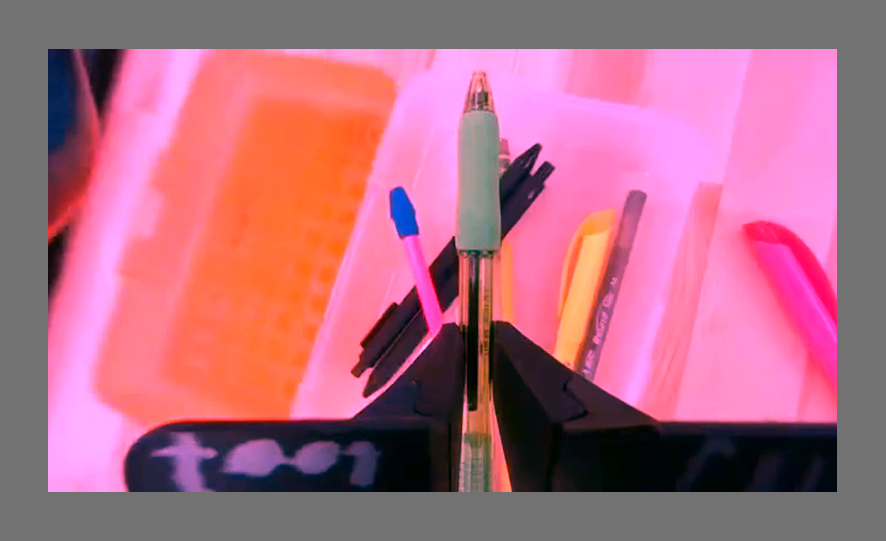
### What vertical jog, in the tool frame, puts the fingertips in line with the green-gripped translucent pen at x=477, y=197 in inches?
up by 1.6 in

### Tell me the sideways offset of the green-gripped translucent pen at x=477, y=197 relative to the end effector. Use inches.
left by 0.1 in

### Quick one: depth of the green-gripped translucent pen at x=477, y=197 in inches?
around 3.8 in

